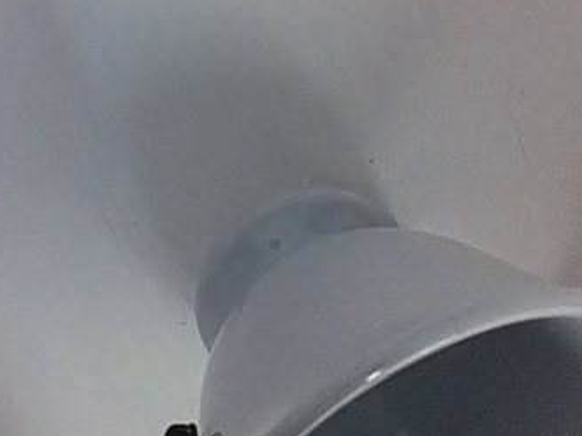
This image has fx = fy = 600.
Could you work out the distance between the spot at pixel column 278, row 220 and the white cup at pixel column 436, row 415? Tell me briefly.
Straight line: 7.4 centimeters.

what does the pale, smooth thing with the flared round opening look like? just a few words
a white cup

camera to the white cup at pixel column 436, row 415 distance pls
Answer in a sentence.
I'd estimate 13.9 centimeters.

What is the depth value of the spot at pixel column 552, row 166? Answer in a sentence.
The camera is 17.6 centimeters from the spot at pixel column 552, row 166.

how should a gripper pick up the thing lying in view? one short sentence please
grip it gently around its narrower end so it doesn't slip or get squashed.

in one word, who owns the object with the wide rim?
unknown

